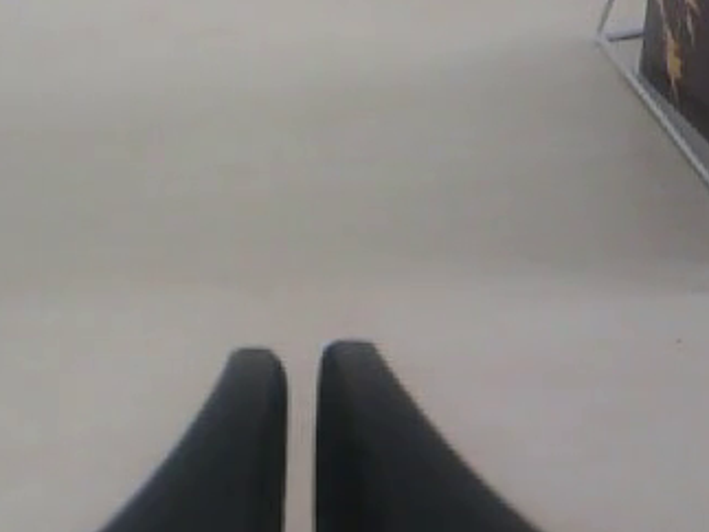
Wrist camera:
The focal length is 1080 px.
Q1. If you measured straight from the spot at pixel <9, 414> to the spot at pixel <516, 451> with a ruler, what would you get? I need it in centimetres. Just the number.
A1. 17.4

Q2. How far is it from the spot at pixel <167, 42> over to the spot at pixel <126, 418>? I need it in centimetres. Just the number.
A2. 27.5

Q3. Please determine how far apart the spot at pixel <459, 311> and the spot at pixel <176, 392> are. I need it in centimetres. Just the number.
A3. 10.7

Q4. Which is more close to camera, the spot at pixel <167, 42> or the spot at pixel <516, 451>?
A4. spot at pixel <516, 451>

